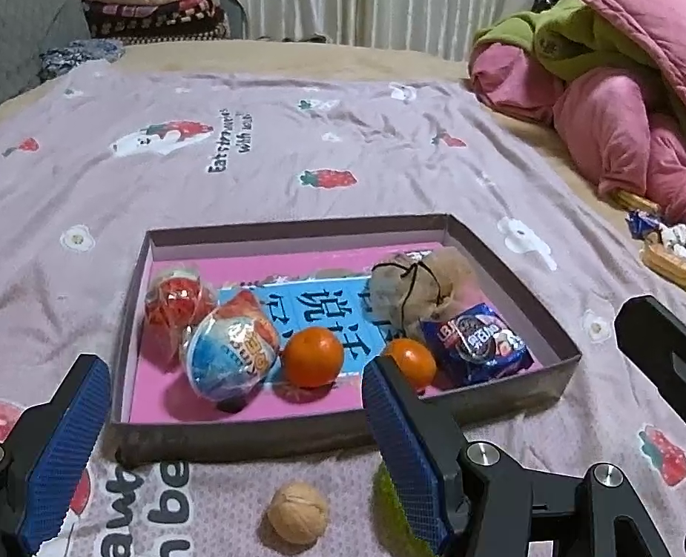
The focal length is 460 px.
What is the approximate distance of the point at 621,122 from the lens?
61.1 cm

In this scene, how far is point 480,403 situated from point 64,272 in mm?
345

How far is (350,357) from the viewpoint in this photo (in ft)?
1.034

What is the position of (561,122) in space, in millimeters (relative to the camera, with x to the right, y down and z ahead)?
(459, -297, 818)

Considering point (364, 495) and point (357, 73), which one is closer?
point (364, 495)

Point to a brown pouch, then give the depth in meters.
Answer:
[423, 287], 0.332 meters

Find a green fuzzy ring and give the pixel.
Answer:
[404, 534]

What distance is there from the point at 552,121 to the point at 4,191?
1.067 metres

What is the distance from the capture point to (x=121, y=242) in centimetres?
40.2

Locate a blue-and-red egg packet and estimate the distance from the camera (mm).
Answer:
(231, 354), 249 mm

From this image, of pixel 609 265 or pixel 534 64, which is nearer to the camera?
pixel 609 265

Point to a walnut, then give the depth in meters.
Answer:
(298,505), 0.203 meters

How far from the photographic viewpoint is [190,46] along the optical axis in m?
1.408

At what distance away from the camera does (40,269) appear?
0.335 metres

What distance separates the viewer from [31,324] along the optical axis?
301 millimetres

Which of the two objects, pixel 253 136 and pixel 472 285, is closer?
pixel 472 285

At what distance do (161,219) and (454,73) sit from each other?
114.3 cm

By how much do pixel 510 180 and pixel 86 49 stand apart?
1349mm

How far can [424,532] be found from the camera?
0.076 meters

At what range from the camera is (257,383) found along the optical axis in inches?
11.30

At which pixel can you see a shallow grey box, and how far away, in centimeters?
(337, 436), 24.9 centimeters

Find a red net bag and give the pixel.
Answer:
[178,305]

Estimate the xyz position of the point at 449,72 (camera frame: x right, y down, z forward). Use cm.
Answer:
(35.8, -62.7, 131.1)
